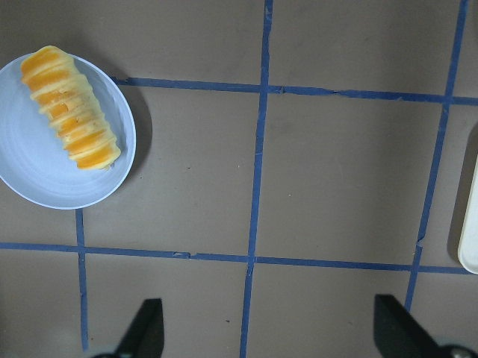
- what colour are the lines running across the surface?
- dark blue
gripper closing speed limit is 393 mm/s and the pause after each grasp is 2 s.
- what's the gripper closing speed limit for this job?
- the gripper closing speed limit is 393 mm/s.
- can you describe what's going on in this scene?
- a bread-like item with a ridged golden top sits on a round plate at the upper left. the surface below is greyish brown with a grid of dark blue lines, and part of a white object shows at the right edge. dark gripper tips poke in along the bottom.
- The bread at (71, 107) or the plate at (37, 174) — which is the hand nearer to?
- The bread
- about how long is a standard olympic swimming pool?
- an olympic swimming pool is 50 metres long.
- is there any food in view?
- yes, there is
